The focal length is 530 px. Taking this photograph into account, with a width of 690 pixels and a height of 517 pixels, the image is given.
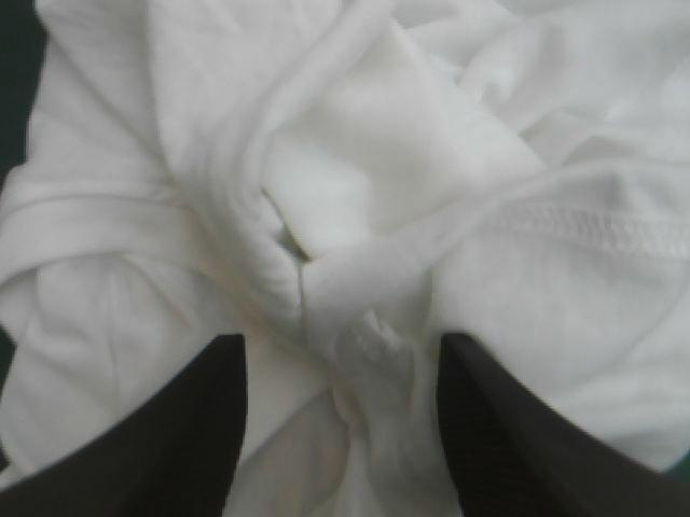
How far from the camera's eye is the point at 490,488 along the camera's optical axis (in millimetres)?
86

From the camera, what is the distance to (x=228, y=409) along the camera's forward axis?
10.2cm

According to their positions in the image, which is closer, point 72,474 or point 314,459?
point 72,474

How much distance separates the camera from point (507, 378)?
0.10m

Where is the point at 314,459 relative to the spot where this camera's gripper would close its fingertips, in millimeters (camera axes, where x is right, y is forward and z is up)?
(-9, 22, -29)

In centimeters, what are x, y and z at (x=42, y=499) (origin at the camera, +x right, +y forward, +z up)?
(-3.4, 6.1, -3.0)

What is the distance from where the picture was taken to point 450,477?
0.397 ft

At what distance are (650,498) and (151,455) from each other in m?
0.06

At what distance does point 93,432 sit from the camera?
0.15m

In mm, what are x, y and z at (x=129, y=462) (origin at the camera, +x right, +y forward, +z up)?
(-27, 70, -30)

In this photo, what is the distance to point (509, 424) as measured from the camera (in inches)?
3.17

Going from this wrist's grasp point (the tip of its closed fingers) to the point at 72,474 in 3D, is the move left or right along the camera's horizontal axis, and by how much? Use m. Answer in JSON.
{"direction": "left", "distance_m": 0.035}

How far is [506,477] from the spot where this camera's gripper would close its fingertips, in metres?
0.05

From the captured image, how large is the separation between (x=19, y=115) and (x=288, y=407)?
0.422 feet

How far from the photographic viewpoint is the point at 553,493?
63 millimetres

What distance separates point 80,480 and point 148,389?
0.289 feet

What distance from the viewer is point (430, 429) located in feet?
0.40

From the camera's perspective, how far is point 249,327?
0.15 meters

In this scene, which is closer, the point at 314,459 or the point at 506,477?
the point at 506,477

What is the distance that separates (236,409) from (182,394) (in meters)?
0.02

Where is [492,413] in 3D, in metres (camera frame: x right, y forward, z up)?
(0.024, 0.085, -0.029)

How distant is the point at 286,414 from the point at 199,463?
53 mm

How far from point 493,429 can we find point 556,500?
0.02 meters
